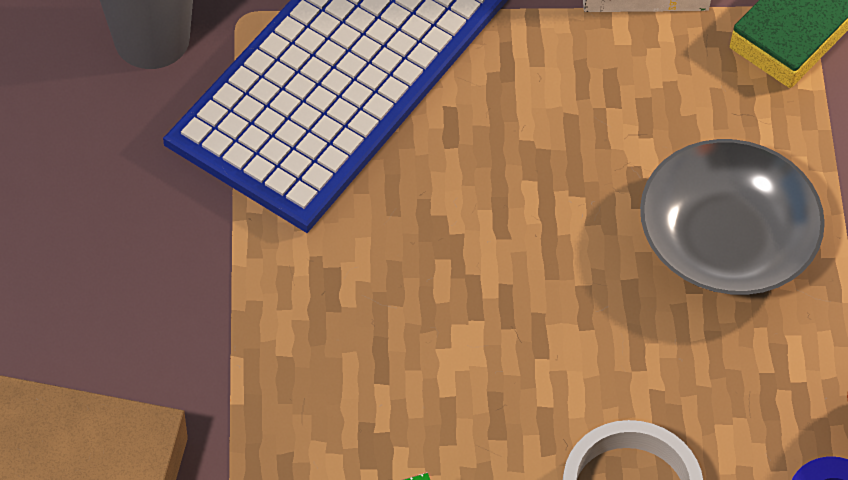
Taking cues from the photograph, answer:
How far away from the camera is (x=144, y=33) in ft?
5.653

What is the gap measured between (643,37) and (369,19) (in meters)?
0.209

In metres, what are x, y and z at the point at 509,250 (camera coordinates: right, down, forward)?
(0.061, 0.008, 1.693)

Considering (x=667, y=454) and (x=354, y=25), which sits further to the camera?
(x=354, y=25)

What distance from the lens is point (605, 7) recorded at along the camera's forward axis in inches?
71.00

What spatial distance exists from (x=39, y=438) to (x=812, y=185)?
22.66 inches

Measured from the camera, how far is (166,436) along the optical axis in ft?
5.121

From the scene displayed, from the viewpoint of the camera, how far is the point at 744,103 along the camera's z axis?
176.7cm

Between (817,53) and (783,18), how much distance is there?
37 mm

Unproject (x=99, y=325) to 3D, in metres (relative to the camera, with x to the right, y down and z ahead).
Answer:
(-0.227, 0.060, 1.653)

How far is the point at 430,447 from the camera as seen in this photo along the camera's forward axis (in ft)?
5.277

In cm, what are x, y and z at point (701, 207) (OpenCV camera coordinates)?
(20.1, -2.4, 171.2)

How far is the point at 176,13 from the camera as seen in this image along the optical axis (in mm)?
1716

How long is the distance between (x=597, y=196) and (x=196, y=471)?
1.179 feet

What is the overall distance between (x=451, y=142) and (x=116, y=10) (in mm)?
262

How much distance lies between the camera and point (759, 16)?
177.5cm

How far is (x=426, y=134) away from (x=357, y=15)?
0.111 meters

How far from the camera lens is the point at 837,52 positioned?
1.796m

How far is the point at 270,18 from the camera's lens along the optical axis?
1797 millimetres

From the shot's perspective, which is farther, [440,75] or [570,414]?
[440,75]
